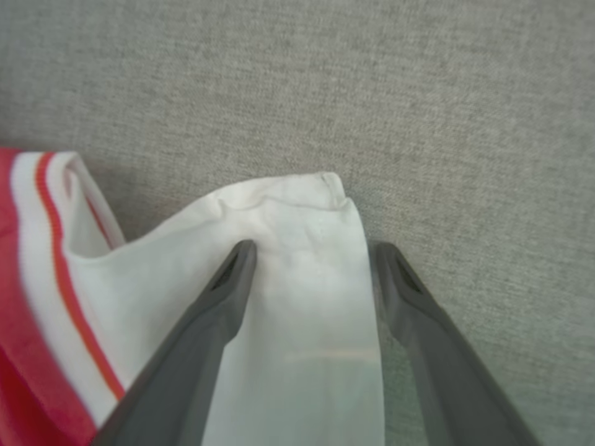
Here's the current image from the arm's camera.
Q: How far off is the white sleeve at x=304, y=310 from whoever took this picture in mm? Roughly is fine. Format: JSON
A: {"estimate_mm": 96}
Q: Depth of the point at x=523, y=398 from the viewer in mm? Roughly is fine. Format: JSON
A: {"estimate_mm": 91}
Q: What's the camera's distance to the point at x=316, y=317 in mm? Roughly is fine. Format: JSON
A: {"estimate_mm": 95}
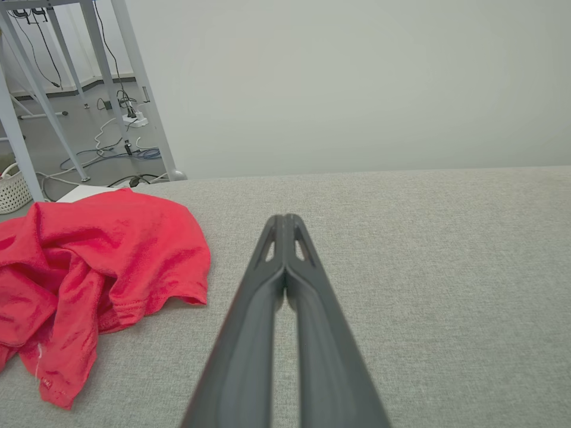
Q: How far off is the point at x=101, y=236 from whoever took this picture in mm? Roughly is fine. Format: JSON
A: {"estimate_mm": 267}
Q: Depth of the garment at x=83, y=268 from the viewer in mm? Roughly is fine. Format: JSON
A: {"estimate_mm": 254}
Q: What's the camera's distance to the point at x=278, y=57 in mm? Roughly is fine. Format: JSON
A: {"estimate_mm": 560}
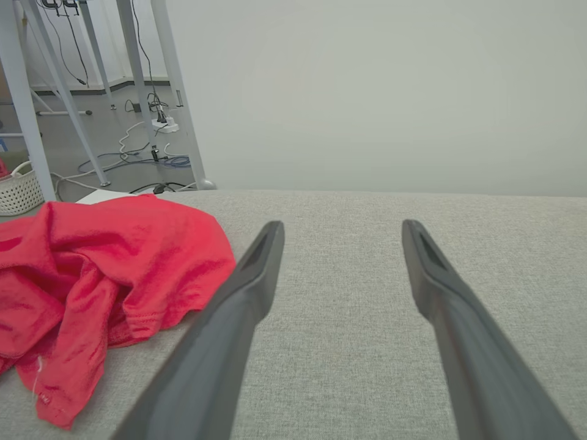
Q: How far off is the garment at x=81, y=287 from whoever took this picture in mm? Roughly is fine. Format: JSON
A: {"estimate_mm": 259}
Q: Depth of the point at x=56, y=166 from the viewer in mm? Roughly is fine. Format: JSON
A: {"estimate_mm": 1519}
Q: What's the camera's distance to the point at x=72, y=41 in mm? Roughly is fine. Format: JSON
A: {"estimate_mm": 2234}
